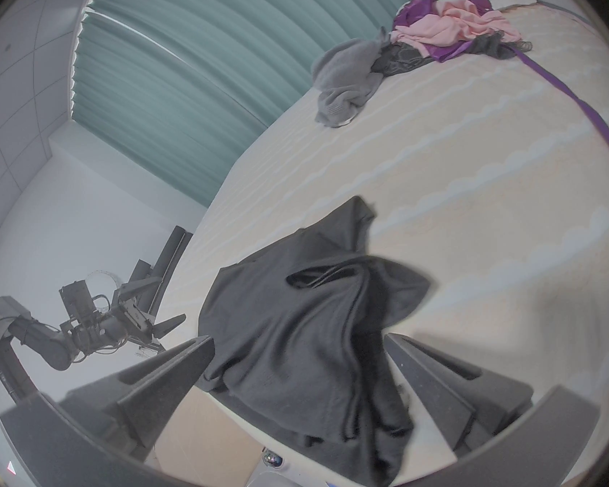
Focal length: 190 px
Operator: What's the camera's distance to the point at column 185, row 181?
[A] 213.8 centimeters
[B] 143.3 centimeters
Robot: A
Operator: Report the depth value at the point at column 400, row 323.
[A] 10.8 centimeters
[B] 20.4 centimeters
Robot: A
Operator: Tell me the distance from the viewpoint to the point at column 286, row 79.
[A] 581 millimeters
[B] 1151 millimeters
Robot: B
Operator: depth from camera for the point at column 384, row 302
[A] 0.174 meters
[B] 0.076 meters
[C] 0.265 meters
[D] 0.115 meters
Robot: D
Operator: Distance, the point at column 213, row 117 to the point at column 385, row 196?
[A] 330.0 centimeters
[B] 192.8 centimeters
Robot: B
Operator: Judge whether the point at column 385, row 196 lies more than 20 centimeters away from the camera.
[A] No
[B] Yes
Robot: A
